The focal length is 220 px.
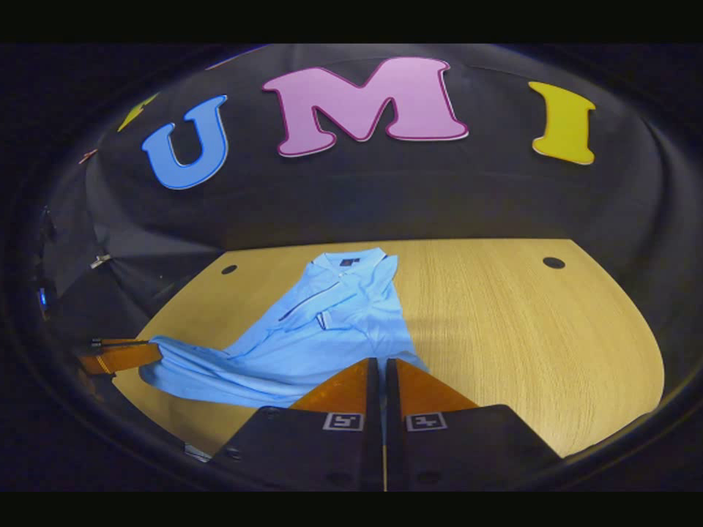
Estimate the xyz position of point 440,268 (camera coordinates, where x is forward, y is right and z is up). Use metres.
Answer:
(0.458, 0.193, -0.010)

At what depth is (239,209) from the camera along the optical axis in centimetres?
60.0

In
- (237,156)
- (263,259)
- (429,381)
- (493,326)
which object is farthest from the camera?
(263,259)

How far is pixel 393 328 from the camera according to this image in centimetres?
32.9

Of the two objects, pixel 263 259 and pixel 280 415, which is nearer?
pixel 280 415

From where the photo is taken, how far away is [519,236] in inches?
19.67

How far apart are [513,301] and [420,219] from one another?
33.6 centimetres

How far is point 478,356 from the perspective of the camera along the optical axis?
0.248 meters

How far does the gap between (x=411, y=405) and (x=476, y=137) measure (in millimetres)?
498

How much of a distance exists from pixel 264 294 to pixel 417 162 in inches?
19.09

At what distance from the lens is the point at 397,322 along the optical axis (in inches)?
13.35

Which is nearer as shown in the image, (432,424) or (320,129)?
(432,424)

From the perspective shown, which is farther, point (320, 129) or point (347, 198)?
point (347, 198)

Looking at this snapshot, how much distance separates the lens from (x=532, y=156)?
11.60 inches

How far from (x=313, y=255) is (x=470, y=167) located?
48.2cm

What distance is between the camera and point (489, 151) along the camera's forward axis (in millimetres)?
336

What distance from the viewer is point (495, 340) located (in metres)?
0.261

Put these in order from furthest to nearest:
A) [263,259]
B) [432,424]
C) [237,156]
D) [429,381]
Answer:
[263,259]
[237,156]
[429,381]
[432,424]

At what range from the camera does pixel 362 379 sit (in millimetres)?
109

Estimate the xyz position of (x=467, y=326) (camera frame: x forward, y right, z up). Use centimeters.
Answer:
(30.3, 18.2, -11.1)

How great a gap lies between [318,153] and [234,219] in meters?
0.384

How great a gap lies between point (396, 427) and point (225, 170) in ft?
2.209

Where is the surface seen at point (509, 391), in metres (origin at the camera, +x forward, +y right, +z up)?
(0.176, 0.197, -0.185)
